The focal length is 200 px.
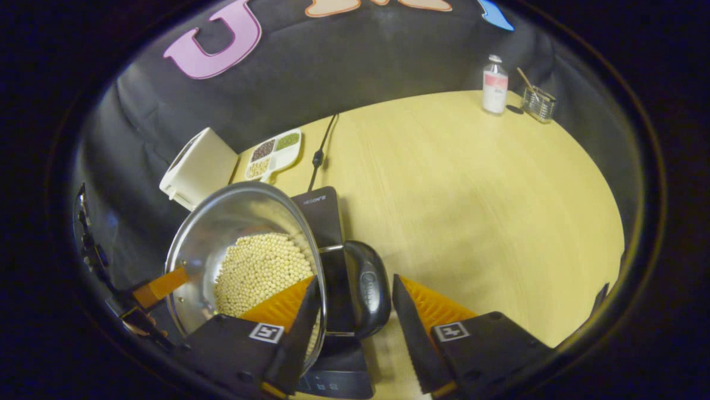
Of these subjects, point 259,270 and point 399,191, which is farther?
point 399,191

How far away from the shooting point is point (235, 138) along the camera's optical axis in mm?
424

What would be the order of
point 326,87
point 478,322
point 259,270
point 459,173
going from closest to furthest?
1. point 478,322
2. point 259,270
3. point 459,173
4. point 326,87

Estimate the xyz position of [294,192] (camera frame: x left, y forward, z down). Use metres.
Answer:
(0.117, 0.354, -0.017)

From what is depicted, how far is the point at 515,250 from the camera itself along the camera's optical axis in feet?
0.60

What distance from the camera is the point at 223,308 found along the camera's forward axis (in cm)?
17.6

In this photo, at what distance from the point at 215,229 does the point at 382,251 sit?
0.24 metres

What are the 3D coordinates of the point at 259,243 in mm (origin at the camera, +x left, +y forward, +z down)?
(128, 226, 64)

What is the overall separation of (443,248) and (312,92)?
465 millimetres

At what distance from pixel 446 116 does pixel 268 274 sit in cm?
48.9

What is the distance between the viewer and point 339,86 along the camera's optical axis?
398mm

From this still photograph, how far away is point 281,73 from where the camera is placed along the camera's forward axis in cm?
31.9

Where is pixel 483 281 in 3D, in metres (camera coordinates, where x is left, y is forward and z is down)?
(-0.163, 0.180, 0.115)

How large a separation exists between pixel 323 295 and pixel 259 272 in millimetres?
130

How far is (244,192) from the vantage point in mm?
194

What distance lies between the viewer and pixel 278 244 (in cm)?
21.5

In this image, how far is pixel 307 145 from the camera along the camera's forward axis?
0.43m

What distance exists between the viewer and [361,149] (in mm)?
370

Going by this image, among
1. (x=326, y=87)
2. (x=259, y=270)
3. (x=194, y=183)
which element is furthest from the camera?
(x=326, y=87)

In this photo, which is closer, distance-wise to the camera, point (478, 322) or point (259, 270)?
point (478, 322)

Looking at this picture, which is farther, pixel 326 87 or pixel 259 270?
pixel 326 87

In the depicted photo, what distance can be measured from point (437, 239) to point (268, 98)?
0.48 m

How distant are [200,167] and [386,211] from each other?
0.44 meters
